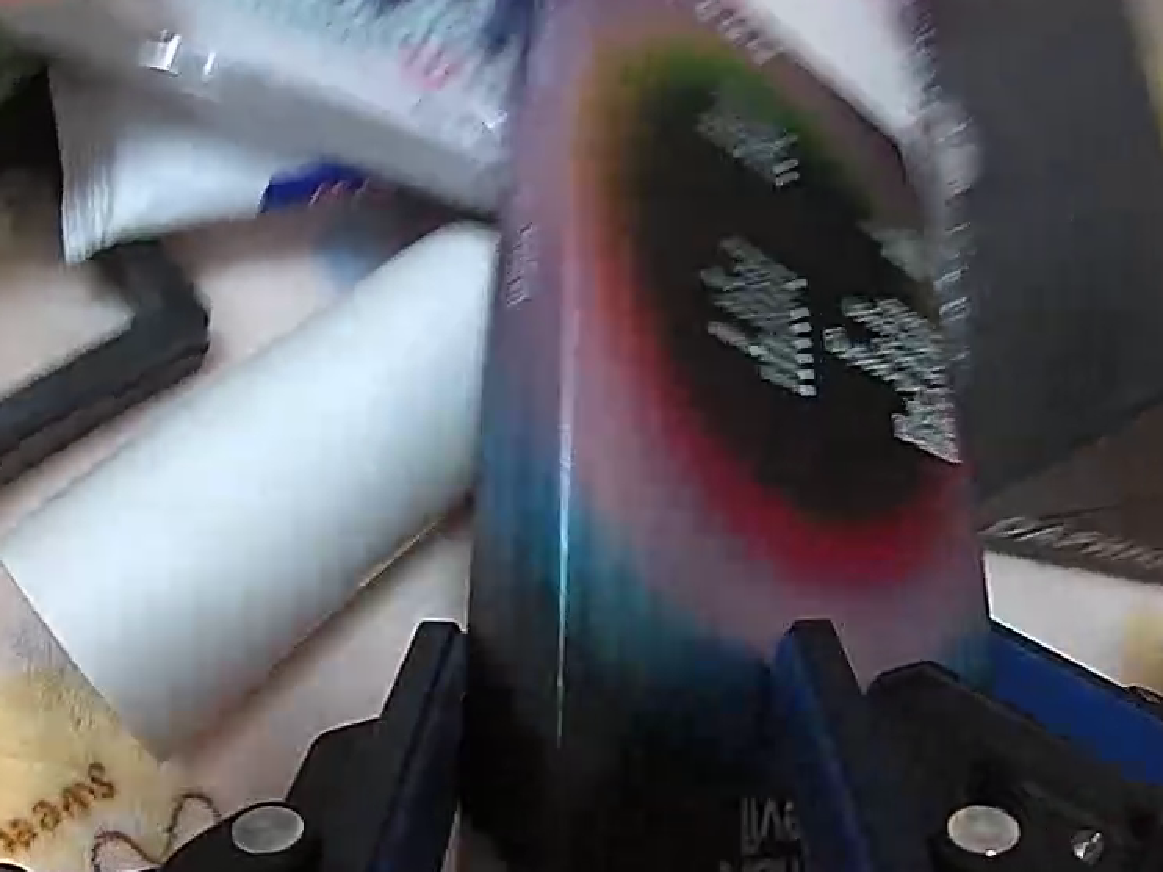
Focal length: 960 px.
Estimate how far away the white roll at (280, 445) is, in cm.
15.4
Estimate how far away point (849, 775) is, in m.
0.089
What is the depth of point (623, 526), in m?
0.123
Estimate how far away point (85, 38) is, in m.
0.129
